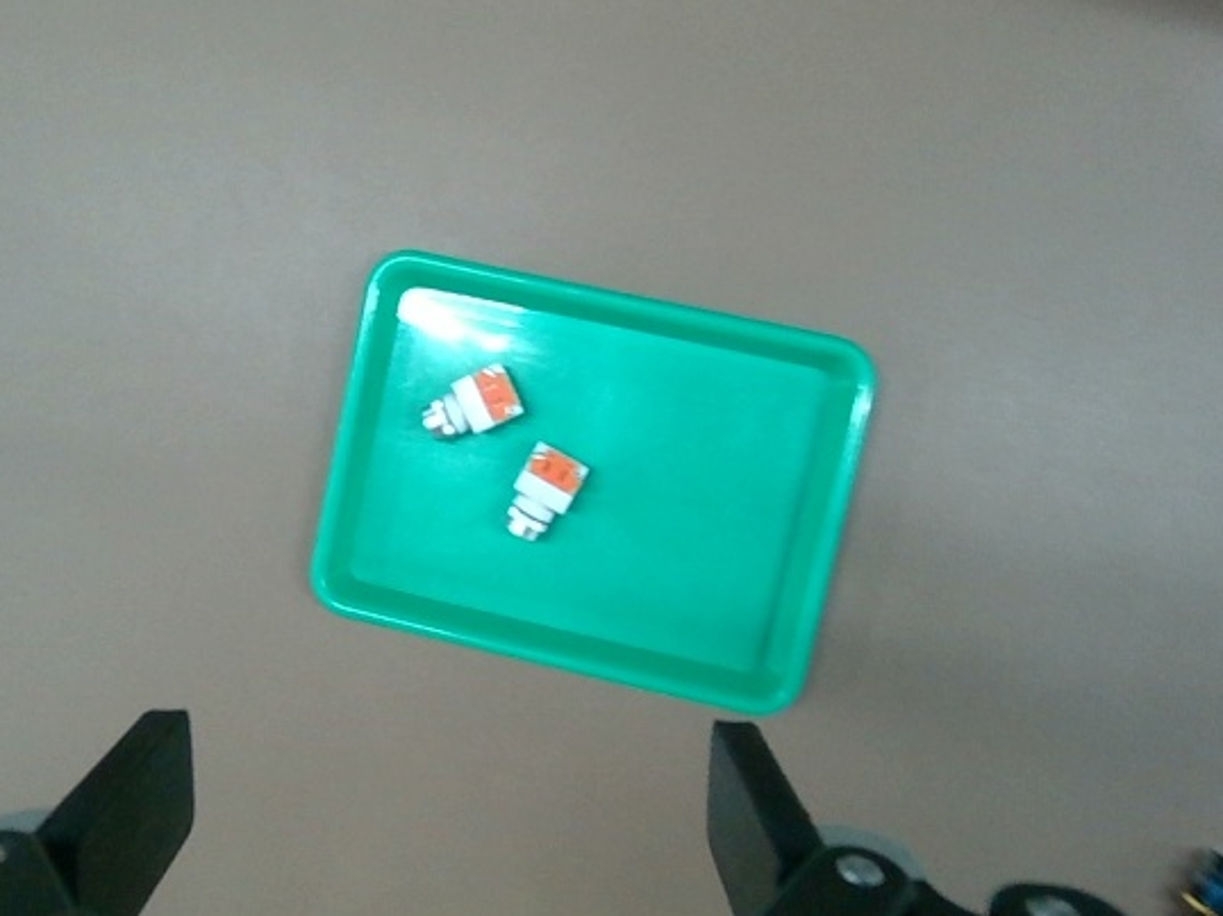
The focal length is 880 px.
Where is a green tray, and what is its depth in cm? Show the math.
Pixel: (678, 583)
Endpoints: (339, 432), (838, 534)
Apparent size = √((838 − 339)² + (534 − 432)²) = 509 px
Real size ≈ 33.8 cm
Depth = focal length × real size ÷ apparent size = 880 × 33.8 ÷ 509 = 58.4 cm
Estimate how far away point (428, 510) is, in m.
0.62
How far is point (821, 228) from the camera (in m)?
0.58
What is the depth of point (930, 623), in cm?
59.1
